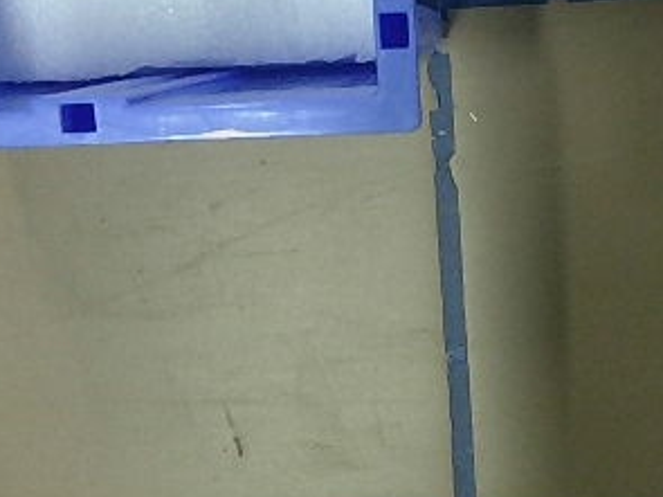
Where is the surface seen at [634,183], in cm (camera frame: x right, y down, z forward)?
(13.0, -2.8, 43.7)

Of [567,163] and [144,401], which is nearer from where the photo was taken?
[567,163]

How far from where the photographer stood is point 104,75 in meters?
0.429

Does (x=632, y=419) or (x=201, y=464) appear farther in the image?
(x=201, y=464)

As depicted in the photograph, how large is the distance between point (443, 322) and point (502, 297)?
0.028 m

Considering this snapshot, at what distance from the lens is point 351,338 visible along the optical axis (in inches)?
18.57

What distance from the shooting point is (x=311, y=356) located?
0.476 metres

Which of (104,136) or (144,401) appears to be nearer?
(104,136)

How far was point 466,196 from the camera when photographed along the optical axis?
45.0 cm

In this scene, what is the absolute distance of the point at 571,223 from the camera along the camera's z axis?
0.445 m

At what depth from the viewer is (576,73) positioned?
0.432 m

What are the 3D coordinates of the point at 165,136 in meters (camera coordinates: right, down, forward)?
(-0.048, -0.033, 0.315)

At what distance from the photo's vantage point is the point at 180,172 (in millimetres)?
467

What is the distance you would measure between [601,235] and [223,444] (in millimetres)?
197

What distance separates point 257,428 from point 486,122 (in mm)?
175

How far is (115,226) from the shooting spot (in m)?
0.477

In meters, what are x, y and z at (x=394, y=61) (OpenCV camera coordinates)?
(0.018, -0.055, 0.305)

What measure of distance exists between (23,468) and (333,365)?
155 millimetres

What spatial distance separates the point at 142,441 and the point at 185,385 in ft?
0.114

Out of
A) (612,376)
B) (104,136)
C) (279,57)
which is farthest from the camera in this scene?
(612,376)

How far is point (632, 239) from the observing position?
0.443 metres

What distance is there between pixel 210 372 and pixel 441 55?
0.581 feet

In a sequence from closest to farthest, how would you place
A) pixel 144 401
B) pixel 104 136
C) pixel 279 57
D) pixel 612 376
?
pixel 104 136 < pixel 279 57 < pixel 612 376 < pixel 144 401
